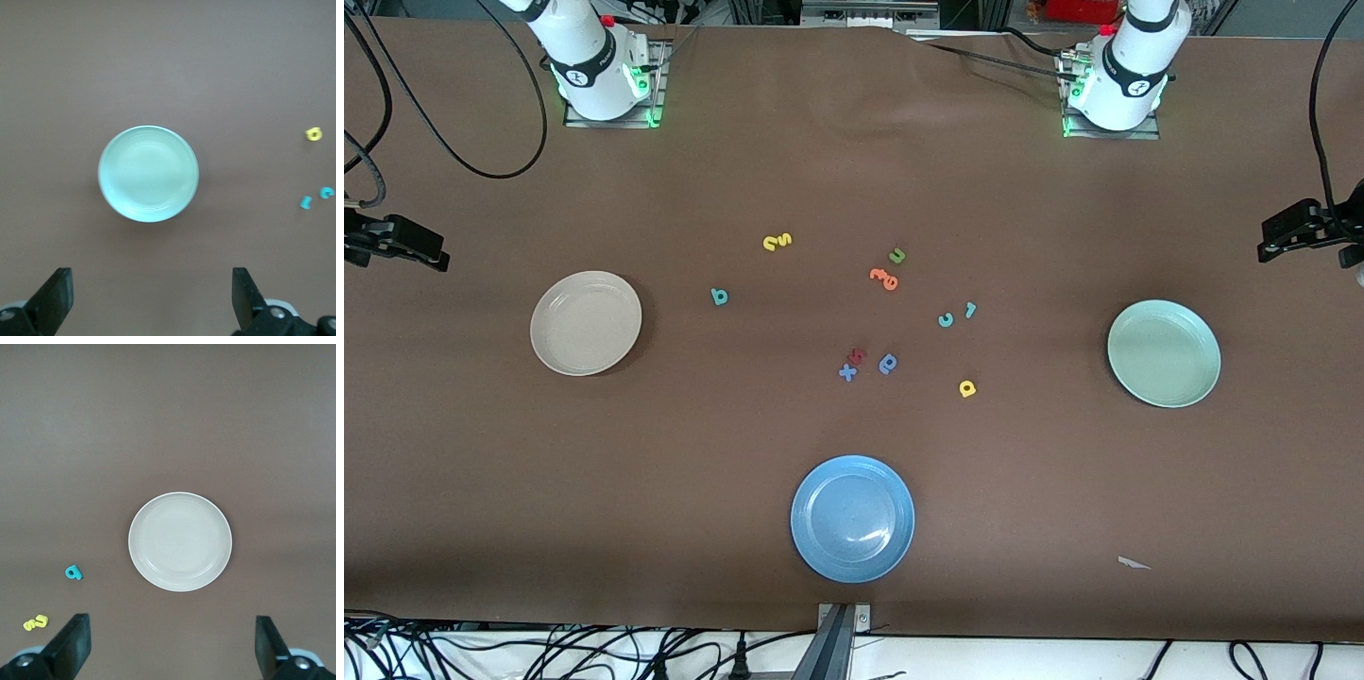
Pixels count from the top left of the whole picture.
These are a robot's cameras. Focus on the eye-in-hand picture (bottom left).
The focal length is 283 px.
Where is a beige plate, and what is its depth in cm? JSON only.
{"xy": [180, 541], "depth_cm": 55.9}
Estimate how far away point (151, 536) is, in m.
0.56
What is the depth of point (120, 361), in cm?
49.9
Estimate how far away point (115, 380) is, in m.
0.51
